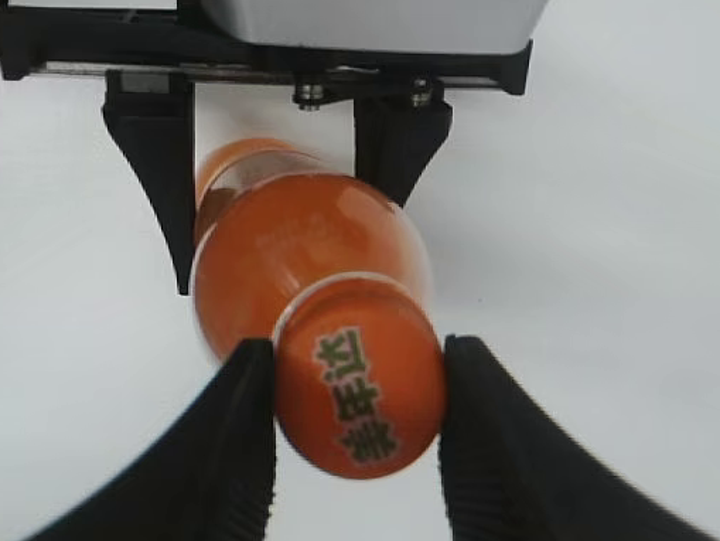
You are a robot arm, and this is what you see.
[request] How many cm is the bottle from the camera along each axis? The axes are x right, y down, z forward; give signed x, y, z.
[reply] (-1.1, 0.3, 13.2)
